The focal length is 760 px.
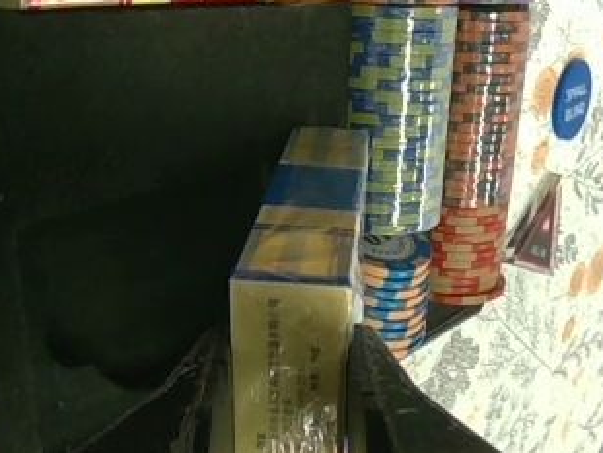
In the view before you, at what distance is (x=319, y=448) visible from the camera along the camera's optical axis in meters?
0.137

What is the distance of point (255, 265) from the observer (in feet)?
0.434

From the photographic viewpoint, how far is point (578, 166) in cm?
50.8

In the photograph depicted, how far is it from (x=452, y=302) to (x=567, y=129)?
24.2cm

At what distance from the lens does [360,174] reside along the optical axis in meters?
0.178

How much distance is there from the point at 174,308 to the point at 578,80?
1.152 feet

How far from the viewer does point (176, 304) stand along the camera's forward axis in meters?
0.206

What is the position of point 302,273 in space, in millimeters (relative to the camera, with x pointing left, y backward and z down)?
(0, -130, 8)

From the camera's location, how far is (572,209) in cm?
51.8

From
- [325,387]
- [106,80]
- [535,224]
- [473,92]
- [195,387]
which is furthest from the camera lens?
[535,224]

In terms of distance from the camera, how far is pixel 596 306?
2.000 ft

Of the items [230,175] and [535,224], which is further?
[535,224]

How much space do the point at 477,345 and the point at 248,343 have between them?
34.2cm

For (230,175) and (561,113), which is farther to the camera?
(561,113)

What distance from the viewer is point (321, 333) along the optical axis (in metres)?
0.130

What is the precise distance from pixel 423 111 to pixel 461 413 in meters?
0.287

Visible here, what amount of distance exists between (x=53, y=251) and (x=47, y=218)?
12 mm

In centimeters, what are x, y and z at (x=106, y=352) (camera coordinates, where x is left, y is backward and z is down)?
(4.9, -19.0, 3.2)

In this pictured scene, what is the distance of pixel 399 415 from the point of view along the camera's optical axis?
0.320ft

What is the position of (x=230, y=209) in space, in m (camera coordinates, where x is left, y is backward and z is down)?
(0.019, -0.204, -0.005)

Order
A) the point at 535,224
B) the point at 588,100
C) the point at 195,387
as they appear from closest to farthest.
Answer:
the point at 195,387 < the point at 535,224 < the point at 588,100

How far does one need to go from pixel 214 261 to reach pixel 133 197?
0.046 m

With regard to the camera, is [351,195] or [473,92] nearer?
[351,195]
